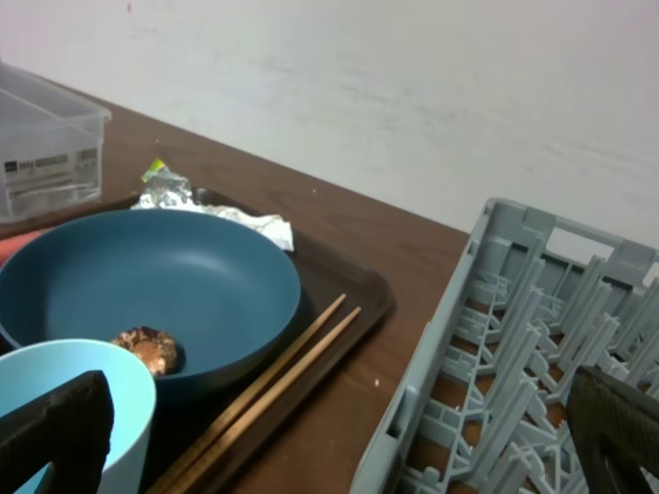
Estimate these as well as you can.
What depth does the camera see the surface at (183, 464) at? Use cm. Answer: approximately 25.2 cm
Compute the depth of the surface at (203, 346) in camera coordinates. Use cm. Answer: approximately 33.8 cm
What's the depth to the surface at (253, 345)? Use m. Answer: approximately 0.342 m
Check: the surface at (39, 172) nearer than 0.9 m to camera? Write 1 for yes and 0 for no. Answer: 1
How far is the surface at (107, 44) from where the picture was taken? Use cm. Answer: approximately 77.4 cm
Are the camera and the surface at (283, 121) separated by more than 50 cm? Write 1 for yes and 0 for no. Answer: 1
